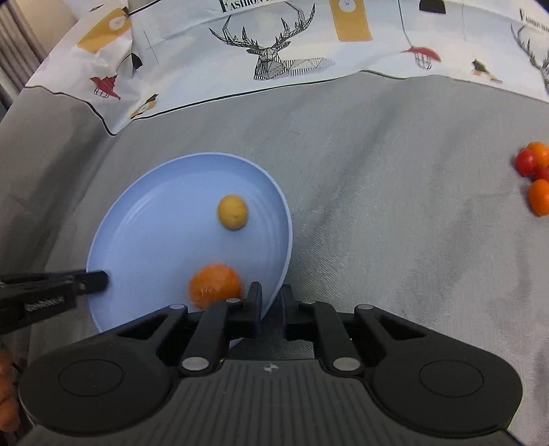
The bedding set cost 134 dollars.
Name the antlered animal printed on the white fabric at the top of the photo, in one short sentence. The fabric is printed with a deer.
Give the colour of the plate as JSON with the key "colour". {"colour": "light blue"}
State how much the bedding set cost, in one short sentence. The bedding set cost 134 dollars.
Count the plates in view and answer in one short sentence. There is one plate in view.
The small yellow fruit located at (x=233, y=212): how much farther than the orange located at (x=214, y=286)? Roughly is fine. Close to 5 cm.
